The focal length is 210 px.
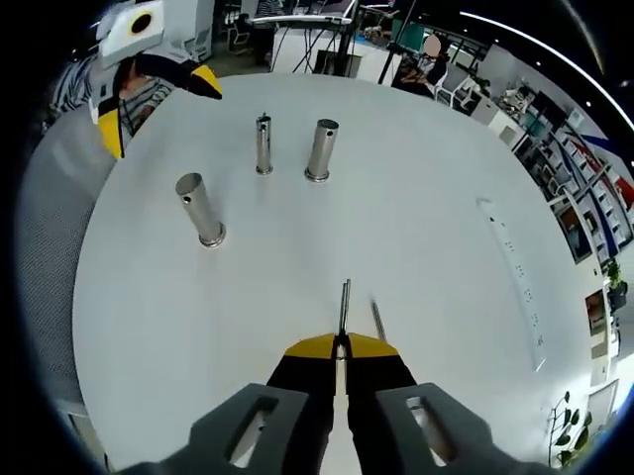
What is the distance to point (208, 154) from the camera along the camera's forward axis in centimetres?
20.9

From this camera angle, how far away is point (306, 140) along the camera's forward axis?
25.1 cm

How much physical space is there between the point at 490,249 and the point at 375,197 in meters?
0.18

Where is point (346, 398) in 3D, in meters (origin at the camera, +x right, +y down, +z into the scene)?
(0.012, 0.115, 0.123)

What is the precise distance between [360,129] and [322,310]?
27.3 cm

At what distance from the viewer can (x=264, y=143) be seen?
0.17 m

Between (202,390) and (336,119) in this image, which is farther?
(336,119)

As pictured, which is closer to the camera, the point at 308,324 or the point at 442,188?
the point at 308,324

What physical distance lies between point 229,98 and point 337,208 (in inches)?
12.45

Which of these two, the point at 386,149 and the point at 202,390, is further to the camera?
the point at 386,149

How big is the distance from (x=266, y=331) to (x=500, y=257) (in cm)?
30.8

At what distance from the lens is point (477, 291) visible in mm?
191

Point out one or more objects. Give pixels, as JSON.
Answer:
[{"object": "cotter pin", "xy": [344, 307]}]

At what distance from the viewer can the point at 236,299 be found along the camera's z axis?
0.14 metres

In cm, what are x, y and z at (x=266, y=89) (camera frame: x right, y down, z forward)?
(-12.5, -30.6, 32.4)

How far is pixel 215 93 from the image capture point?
0.14m

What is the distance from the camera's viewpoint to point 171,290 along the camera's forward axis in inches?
5.22

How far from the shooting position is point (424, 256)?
19.8cm
